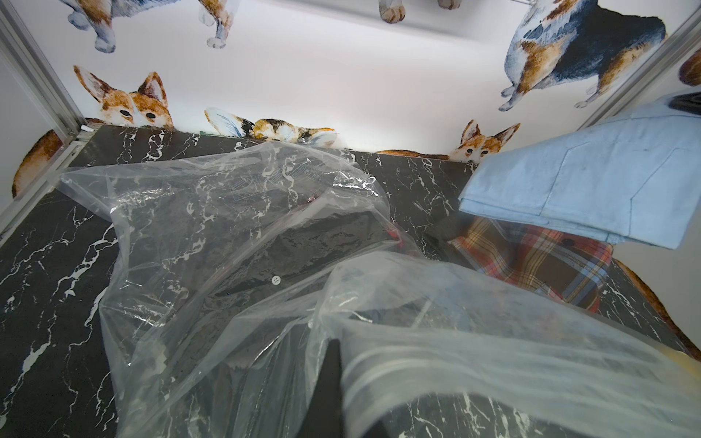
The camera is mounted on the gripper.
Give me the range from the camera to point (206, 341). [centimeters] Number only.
31.2
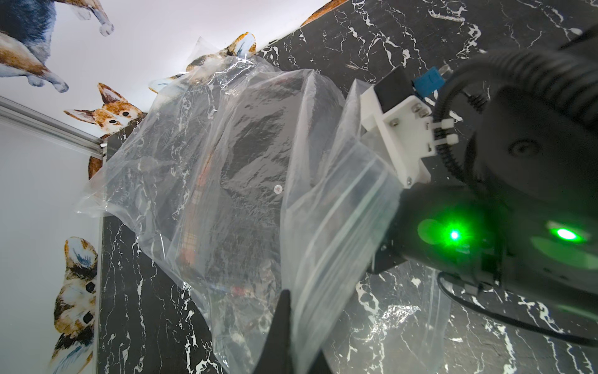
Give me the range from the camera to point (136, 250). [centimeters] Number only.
45.4
